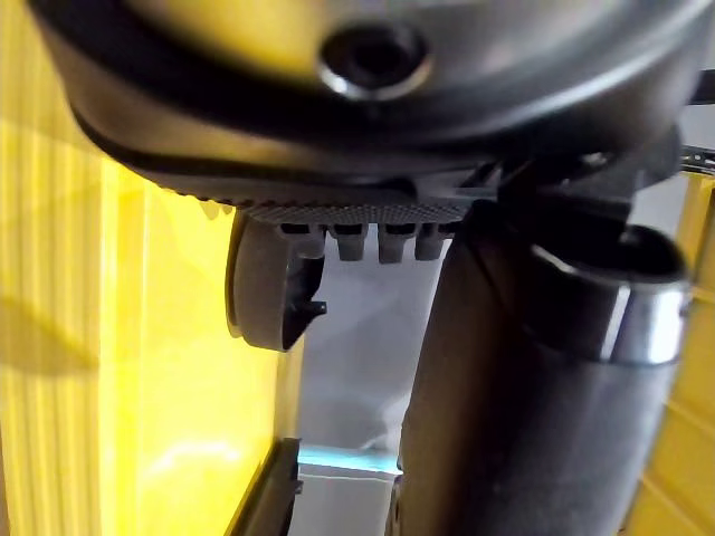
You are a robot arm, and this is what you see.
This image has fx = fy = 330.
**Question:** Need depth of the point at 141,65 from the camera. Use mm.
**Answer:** Around 39 mm.

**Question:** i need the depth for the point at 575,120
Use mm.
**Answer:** Around 43 mm.

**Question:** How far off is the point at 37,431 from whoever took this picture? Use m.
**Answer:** Around 0.14 m.

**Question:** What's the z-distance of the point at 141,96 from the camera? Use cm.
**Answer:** Around 4 cm.

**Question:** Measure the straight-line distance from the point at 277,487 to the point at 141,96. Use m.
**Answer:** Around 0.45 m.

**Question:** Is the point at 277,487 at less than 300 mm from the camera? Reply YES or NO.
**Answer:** NO.

